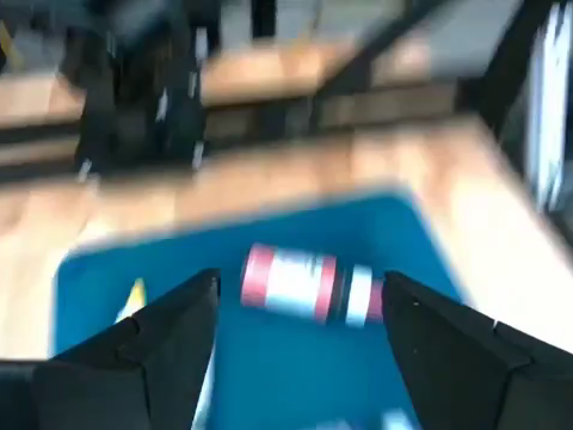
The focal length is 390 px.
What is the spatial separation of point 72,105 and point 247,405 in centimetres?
37.2

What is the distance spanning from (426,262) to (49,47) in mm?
342

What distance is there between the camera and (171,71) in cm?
31.2

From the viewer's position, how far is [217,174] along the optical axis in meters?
0.379

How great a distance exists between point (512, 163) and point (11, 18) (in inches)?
18.93

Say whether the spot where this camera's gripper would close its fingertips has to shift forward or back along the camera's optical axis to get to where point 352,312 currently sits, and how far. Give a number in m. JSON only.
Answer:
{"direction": "forward", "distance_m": 0.169}

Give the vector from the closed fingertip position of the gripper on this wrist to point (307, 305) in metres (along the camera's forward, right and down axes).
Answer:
(0.165, 0.011, 0.044)

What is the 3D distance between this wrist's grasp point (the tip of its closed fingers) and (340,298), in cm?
17.4

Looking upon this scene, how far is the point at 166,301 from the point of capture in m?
0.080

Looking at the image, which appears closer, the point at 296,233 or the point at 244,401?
the point at 244,401

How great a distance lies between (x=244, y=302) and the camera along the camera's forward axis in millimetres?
306

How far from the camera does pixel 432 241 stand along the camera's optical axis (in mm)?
272

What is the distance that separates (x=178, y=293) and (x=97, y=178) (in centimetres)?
31.2

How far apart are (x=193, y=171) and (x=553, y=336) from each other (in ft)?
1.094

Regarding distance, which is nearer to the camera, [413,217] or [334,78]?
[413,217]

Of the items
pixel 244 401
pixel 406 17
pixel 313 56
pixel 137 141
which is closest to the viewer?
pixel 244 401

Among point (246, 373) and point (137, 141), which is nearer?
point (246, 373)

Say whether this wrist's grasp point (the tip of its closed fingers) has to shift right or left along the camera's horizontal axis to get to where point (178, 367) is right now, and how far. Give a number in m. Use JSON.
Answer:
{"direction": "left", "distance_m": 0.024}

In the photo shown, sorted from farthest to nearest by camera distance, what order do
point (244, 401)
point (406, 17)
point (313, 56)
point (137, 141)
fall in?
point (313, 56), point (137, 141), point (406, 17), point (244, 401)

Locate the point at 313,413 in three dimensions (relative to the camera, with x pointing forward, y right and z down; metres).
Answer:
(0.264, 0.018, 0.136)

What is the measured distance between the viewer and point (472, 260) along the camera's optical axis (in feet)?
1.110

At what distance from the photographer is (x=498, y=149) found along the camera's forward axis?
41.2 cm

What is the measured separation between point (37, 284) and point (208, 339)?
0.952ft

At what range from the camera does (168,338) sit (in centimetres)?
6.6

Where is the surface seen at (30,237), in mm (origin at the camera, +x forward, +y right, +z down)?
(334, -232, 20)

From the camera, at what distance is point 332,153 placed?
1.307 feet

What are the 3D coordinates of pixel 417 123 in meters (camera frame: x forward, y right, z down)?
(0.414, 0.136, -0.096)
